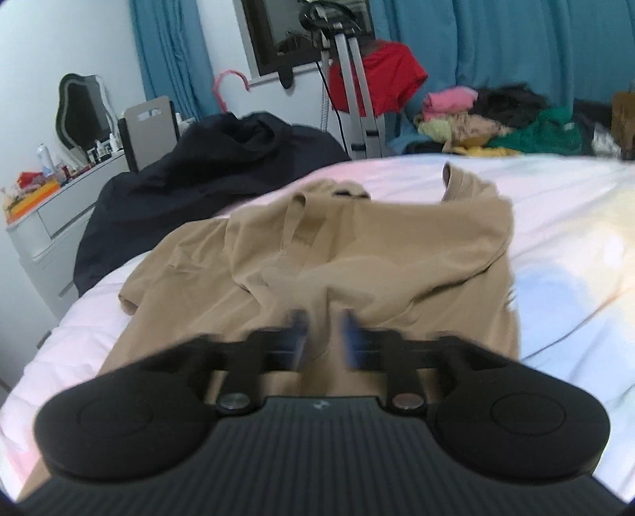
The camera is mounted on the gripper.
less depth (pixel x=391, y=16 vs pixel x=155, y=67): pixel x=391, y=16
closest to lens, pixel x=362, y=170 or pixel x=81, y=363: pixel x=81, y=363
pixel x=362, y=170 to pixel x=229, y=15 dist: 1.763 metres
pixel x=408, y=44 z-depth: 1.042 metres
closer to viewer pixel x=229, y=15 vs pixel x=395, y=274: pixel x=395, y=274
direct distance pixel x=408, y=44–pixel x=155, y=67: 1.644 metres
